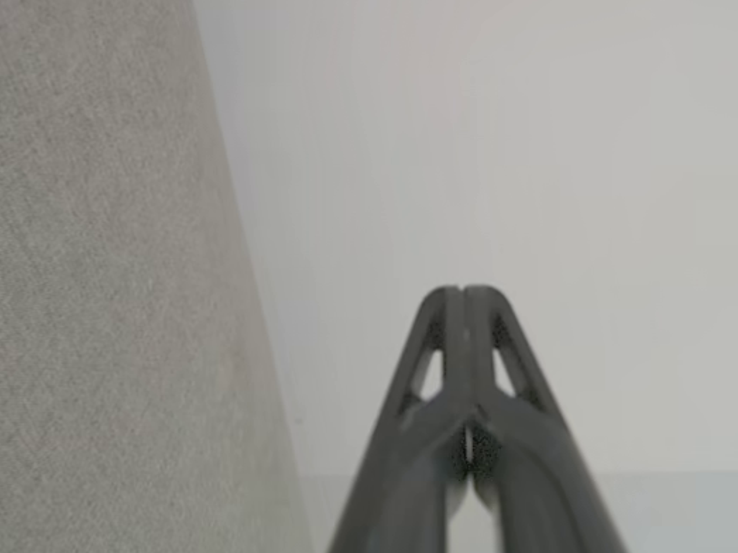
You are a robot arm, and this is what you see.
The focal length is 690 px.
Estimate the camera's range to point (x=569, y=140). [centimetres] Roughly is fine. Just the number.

54

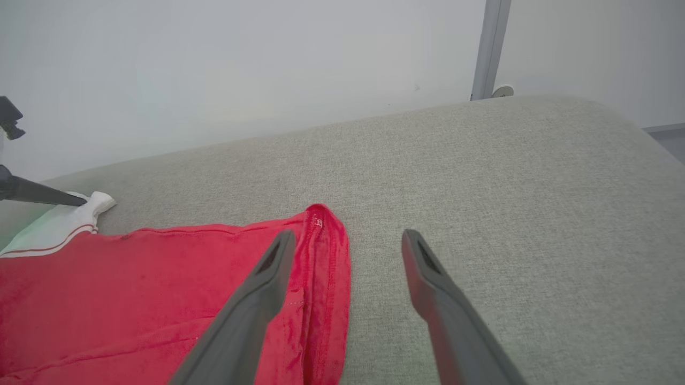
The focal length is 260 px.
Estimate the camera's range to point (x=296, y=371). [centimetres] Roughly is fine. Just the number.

16

